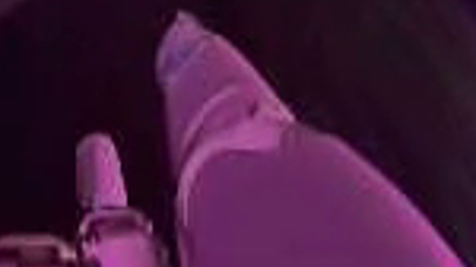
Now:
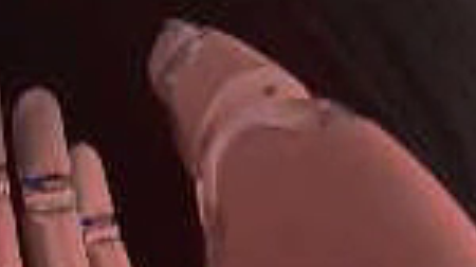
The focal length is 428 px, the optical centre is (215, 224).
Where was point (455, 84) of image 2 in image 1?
[455, 184]
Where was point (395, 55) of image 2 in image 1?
[397, 153]
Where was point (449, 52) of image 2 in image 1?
[450, 153]
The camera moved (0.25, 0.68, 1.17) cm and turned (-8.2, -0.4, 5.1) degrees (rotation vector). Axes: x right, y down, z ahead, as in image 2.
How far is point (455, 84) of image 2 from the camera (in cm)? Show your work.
Same point in image 1: (455, 184)
Lens distortion: too large to triangulate
Estimated depth ≈ 127.6 cm
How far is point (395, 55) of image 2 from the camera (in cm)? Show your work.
Same point in image 1: (397, 153)
Lens distortion: too large to triangulate
Estimated depth ≈ 112.2 cm
